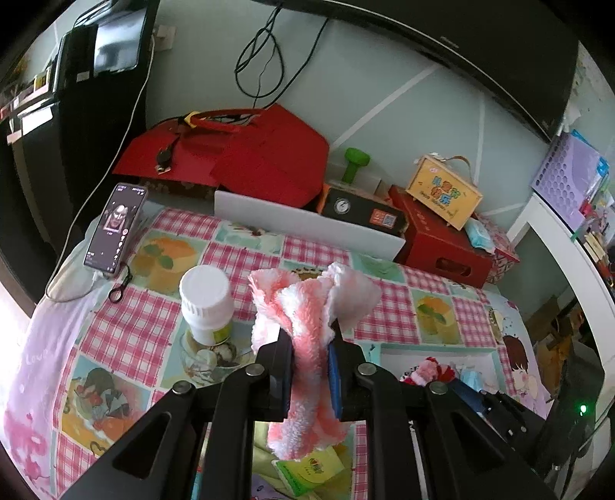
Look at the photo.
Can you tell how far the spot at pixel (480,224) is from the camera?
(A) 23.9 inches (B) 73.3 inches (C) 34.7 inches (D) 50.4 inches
A
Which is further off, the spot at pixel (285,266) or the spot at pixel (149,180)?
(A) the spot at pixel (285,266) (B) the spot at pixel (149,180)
B
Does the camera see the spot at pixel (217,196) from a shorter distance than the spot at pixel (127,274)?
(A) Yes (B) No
B
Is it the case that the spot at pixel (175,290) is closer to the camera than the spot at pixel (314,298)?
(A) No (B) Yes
A
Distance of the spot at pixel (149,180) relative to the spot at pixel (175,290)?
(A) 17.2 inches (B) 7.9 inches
A
